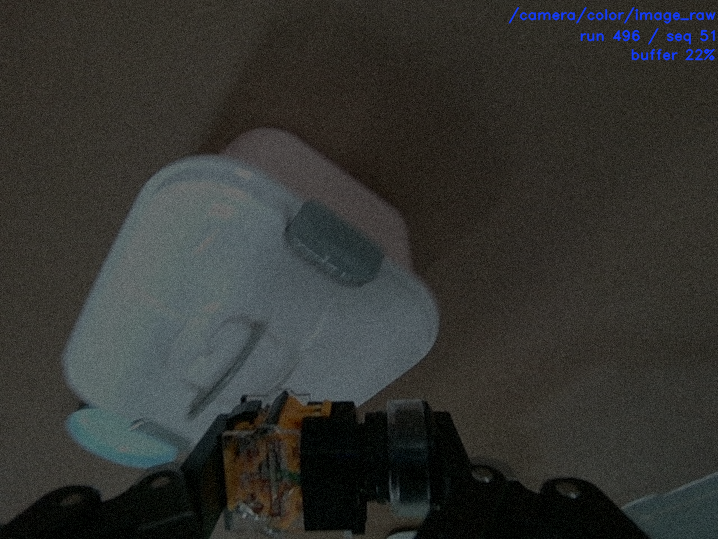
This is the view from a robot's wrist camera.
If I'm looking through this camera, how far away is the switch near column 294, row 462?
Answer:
~5.1 in
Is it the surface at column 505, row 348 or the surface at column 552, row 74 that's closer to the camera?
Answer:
the surface at column 552, row 74
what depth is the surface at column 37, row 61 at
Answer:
~14.9 in
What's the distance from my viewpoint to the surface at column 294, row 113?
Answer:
~15.2 in
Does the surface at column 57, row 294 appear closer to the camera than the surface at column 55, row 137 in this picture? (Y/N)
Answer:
N
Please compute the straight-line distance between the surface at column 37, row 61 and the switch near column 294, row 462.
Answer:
~17.2 in
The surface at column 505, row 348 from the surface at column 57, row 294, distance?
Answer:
~22.8 in
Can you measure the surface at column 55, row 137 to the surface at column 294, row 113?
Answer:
~9.6 in
